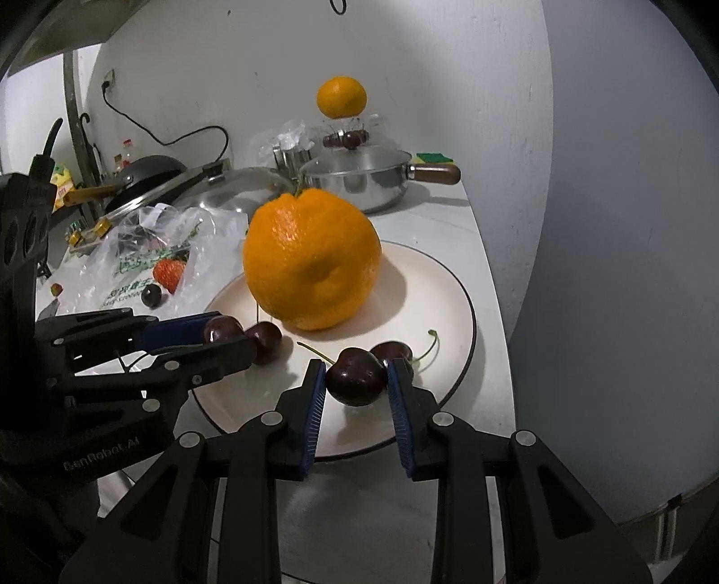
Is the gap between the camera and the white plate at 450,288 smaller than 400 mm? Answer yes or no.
Yes
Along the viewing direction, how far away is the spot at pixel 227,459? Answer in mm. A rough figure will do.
62
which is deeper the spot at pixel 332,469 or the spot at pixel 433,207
spot at pixel 433,207
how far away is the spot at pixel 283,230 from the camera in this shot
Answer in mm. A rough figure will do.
147
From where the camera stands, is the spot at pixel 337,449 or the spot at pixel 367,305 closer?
spot at pixel 337,449
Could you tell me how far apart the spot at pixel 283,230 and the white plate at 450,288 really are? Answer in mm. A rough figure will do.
111
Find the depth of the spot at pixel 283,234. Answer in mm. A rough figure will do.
146
